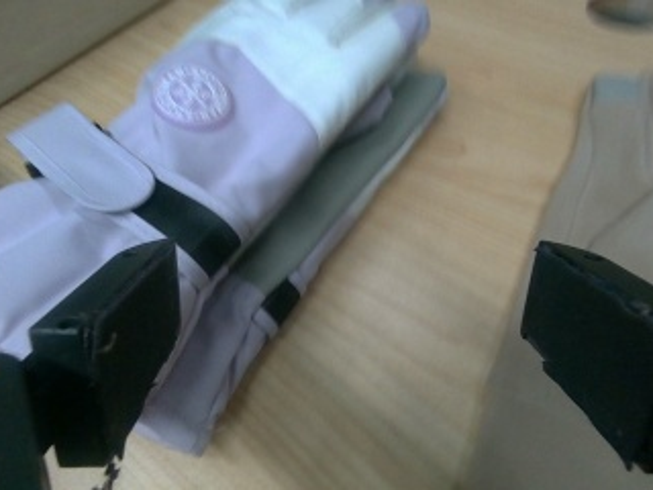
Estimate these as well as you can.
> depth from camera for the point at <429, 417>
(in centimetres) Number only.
16.1
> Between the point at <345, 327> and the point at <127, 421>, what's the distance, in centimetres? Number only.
11.9
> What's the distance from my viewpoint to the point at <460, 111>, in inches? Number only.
9.8
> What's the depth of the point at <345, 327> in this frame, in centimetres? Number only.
18.4
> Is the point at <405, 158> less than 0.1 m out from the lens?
nope
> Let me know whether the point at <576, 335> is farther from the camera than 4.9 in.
nope
